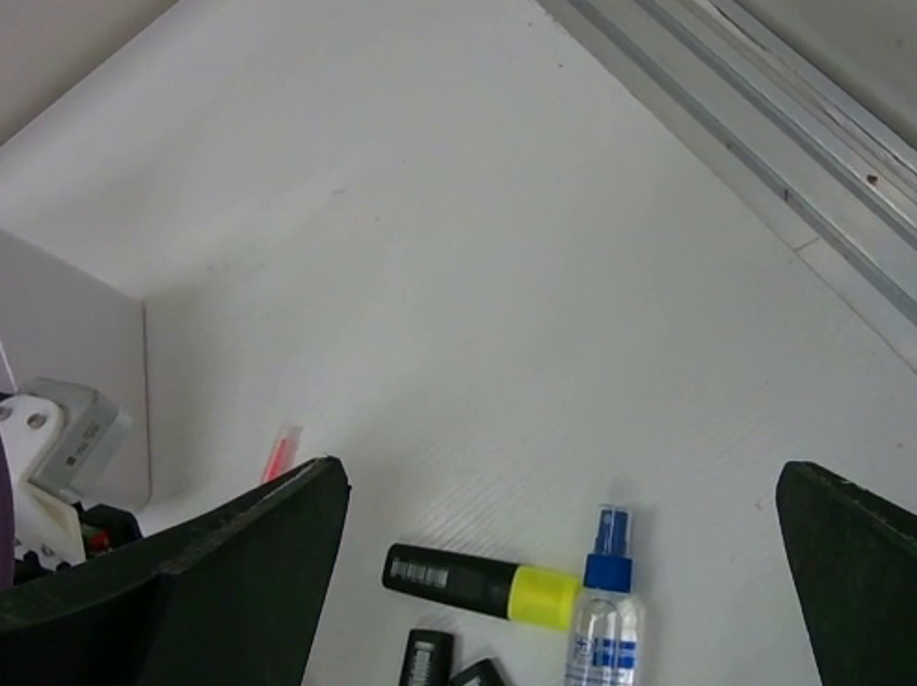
- the blue-capped bottle horizontal side vs hand: Right.
- gripper approach offset of the blue-capped bottle: 1.7in.
